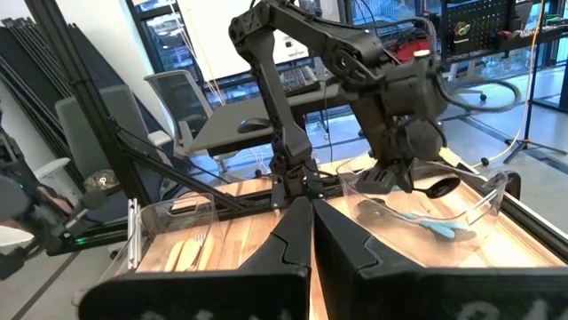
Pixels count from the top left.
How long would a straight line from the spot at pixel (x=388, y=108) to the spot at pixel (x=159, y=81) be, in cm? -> 203.9
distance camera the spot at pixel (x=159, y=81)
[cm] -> 205.6
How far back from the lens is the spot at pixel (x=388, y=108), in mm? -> 395
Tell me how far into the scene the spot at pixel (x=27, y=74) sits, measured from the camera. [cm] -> 226.3
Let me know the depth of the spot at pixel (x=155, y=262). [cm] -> 60.3
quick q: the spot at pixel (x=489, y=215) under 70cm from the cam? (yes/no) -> yes
